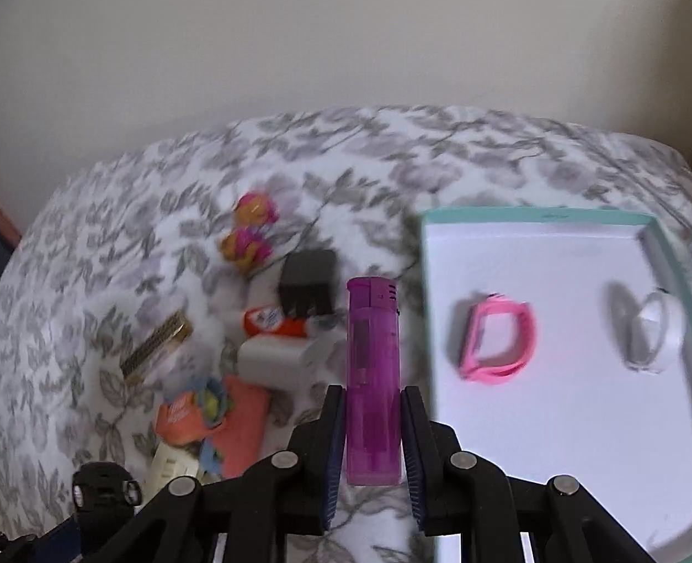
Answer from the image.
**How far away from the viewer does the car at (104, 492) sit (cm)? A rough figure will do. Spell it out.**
Ten centimetres

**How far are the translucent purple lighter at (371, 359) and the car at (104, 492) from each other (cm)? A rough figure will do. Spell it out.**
Fourteen centimetres

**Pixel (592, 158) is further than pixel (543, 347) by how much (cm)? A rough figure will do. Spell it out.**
Ten centimetres

